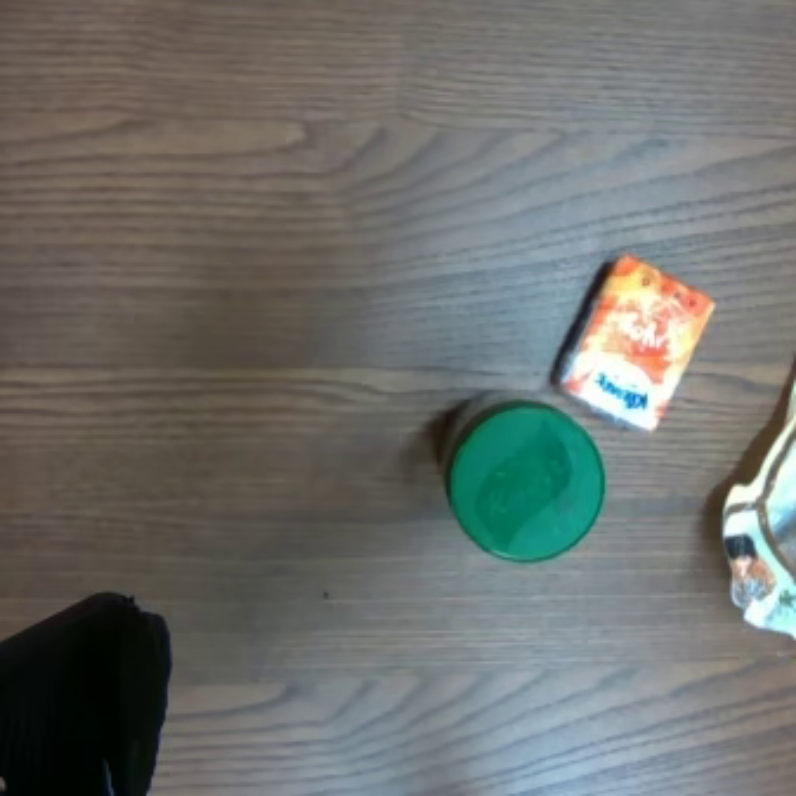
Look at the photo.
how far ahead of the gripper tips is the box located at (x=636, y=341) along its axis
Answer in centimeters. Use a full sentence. The axial distance from the jaws to the box located at (x=636, y=341) is 27.4 centimeters.
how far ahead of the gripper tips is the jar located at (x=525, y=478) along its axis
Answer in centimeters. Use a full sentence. The axial distance from the jaws to the jar located at (x=525, y=478) is 19.5 centimeters.
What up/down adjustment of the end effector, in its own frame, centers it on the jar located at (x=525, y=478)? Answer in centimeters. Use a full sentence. The up/down move of the end effector in its own frame that lines it up with the jar located at (x=525, y=478) is 10.7 centimeters down.
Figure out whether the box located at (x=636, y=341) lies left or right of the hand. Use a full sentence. Aligning the TCP with the box located at (x=636, y=341) requires a shift to the right.
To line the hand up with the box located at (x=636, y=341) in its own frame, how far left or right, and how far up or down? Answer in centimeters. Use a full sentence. Aligning the claw with the box located at (x=636, y=341) in the gripper frame takes 5.9 centimeters right and 7.9 centimeters down.
